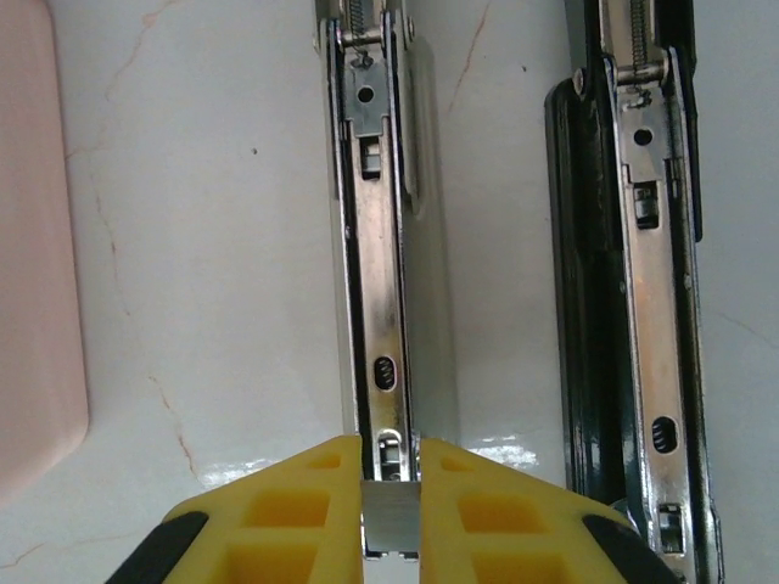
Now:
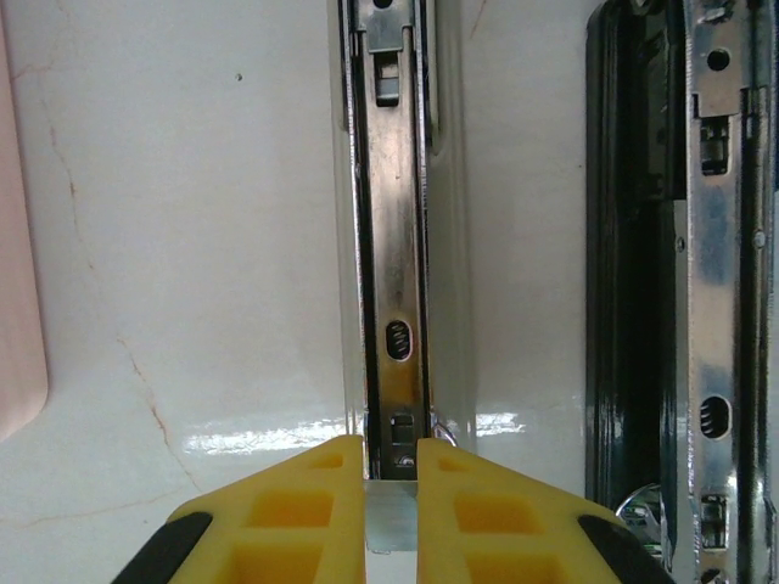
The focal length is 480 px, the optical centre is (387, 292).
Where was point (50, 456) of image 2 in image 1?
[88, 484]
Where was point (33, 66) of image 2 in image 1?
[84, 147]
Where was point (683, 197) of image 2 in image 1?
[622, 248]
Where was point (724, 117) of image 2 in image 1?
[652, 182]
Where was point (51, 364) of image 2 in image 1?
[91, 400]
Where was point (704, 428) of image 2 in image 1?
[657, 445]
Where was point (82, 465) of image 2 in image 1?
[116, 491]
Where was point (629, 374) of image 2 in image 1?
[597, 399]
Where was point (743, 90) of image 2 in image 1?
[665, 160]
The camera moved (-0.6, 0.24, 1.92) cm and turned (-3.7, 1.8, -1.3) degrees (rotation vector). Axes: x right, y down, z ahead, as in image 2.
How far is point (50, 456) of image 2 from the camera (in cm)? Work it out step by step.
Same point in image 1: (88, 484)
Lens distortion: small
With the camera's turn undone = (88, 484) rotated by (3.7, -1.8, 1.3) degrees = (70, 445)
Shift in x = 70 − 50 = 20 px
Pixels from centre = 70 − 387 = -317 px
Depth = (focal length × move right − pixels from centre × move ahead) ÷ shift = (480 × (-0.6) − (-317) × 1.92) ÷ 20 = (-288 − (-608.64)) ÷ 20 = 320.64 ÷ 20 = 16.0 cm
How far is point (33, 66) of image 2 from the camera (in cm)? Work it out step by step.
Same point in image 1: (84, 147)
Lens distortion: small
With the camera's turn undone = (84, 147) rotated by (3.7, -1.8, 1.3) degrees = (59, 102)
Shift in y = 102 − 66 = 36 px
Pixels from centre = 102 − 292 = -190 px
Depth = (focal length × move down − pixels from centre × move ahead) ÷ shift = (480 × 0.24 − (-190) × 1.92) ÷ 36 = (115.2 − (-364.8)) ÷ 36 = 480 ÷ 36 = 13.3 cm
